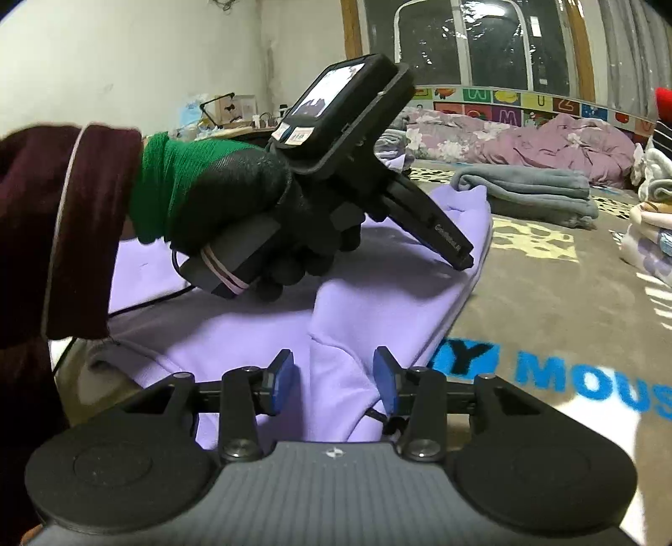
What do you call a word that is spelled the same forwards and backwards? It is called a palindrome.
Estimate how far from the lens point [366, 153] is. about 165 mm
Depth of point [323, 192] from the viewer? about 177 mm
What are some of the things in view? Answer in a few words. Handheld gripper with screen, gloved hand, folded clothes, bed, window
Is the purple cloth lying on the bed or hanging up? The purple cloth is lying on the bed.
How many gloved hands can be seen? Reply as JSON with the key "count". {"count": 1}
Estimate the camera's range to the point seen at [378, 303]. about 186 mm
